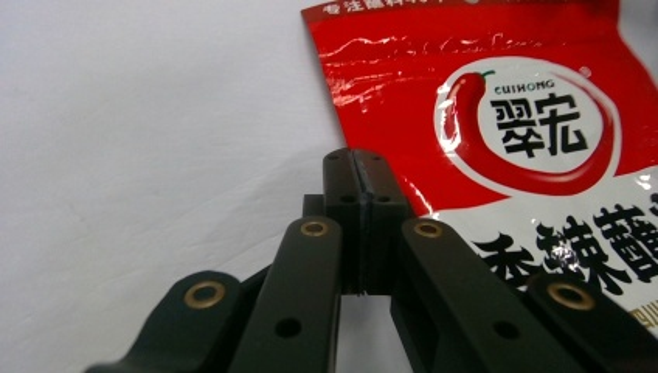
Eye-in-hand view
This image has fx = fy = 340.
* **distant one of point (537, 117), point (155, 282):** point (537, 117)
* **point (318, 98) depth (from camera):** 12.7 cm
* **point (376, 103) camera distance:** 12.0 cm
